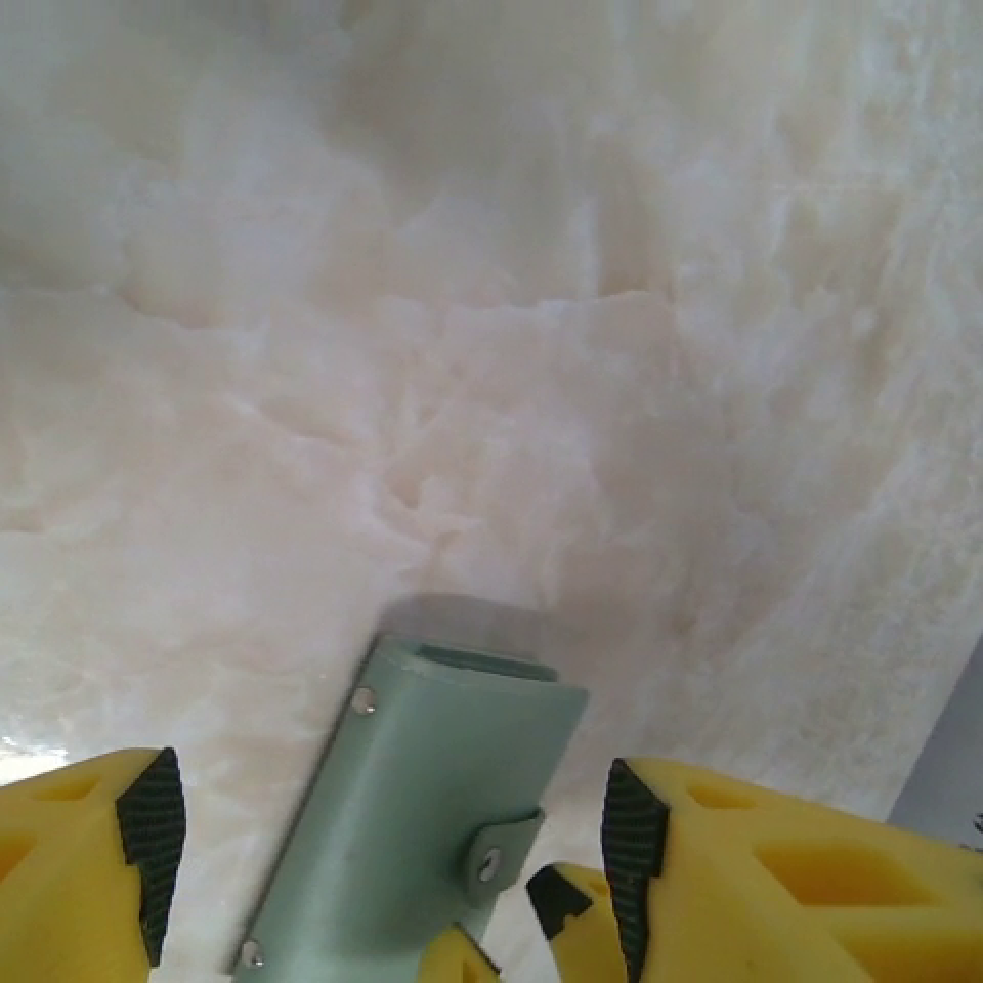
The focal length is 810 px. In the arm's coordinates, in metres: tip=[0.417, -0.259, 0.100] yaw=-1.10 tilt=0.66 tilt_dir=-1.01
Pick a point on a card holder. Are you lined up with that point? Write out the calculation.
Card holder: pixel (433, 789)
Spot straight below the gripper: (127, 542)
Error right in the image ≈ 0.063 m
Error up in the image ≈ -0.083 m
Image right, in the arm's axes = (cos(yaw), sin(yaw)) = (cos(-1.10), sin(-1.10)) = (0.454, -0.891)
Image up, in the arm's axes = (-sin(yaw), cos(yaw)) = (0.891, 0.454)
Move = error right × image right + error up × image up = 0.063 × (0.454, -0.891) + (-0.083) × (0.891, 0.454) = (-0.045, -0.094) m
New position = tip + move = (0.417, -0.259) + (-0.045, -0.094) = (0.372, -0.353) m
Length of the move = √((-0.045)² + (-0.094)²) = 0.104 m
Lined up (within 0.02 m)? 0.104 ≥ 0.02, so no
